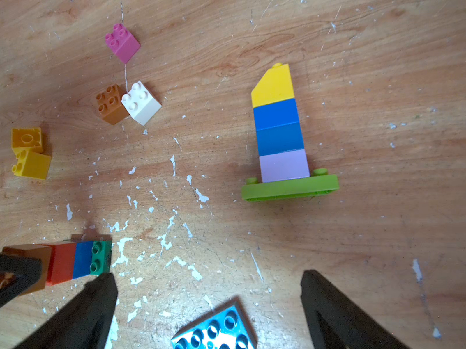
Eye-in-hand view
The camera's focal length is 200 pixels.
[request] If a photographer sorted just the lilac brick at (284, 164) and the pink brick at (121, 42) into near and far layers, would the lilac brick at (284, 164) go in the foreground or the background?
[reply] The foreground.
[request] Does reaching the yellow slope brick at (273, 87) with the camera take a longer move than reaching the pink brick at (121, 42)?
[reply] No.
